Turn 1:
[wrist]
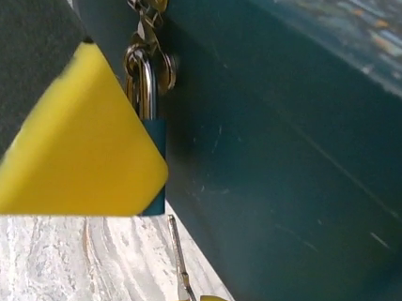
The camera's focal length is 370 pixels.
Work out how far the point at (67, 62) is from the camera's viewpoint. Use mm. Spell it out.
sixty-one millimetres

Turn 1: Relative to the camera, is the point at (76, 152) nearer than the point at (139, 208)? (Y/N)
Y

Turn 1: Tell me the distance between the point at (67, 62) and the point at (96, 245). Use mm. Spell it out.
one hundred forty-six millimetres

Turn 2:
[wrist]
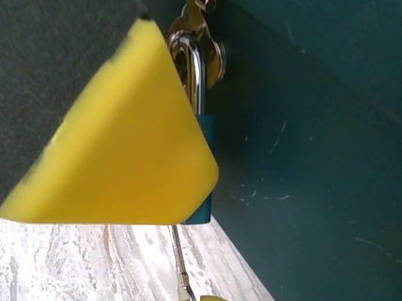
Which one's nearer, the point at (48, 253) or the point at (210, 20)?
the point at (210, 20)

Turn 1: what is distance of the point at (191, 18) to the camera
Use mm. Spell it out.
seventy-nine millimetres

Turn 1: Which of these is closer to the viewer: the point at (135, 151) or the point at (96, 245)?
the point at (135, 151)

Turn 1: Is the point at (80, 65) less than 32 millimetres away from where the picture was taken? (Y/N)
N

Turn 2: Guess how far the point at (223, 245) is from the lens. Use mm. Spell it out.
one hundred sixty-five millimetres

